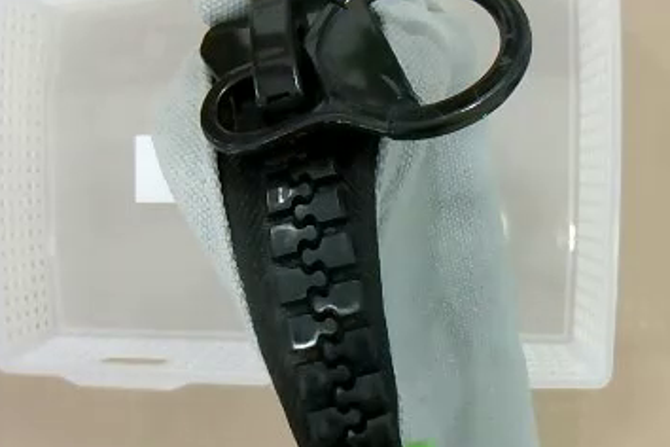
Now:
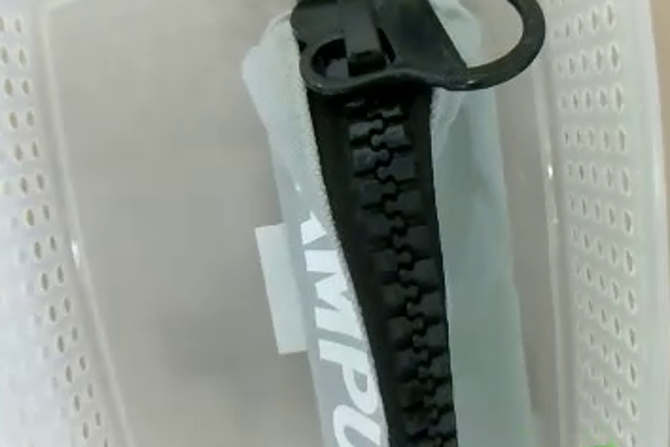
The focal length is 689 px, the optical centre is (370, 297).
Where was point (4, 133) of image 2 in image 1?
hidden
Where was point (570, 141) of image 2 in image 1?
[585, 92]
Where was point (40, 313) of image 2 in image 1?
hidden
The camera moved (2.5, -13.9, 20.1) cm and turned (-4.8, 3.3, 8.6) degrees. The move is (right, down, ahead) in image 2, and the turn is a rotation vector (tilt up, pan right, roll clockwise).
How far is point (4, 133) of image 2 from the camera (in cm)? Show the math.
Same point in image 1: hidden, so can't triangulate
Depth: about 21.2 cm
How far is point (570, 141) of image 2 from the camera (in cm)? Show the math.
Same point in image 1: (585, 92)
Lens distortion: too large to triangulate
Depth: about 22.8 cm
